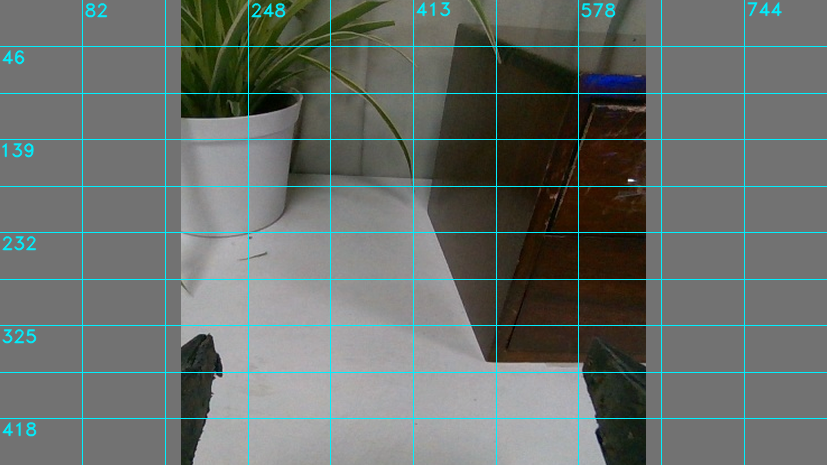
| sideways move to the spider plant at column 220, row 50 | Left: 121 mm |
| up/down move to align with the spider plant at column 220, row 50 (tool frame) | Up: 39 mm |
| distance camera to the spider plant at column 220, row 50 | 369 mm |
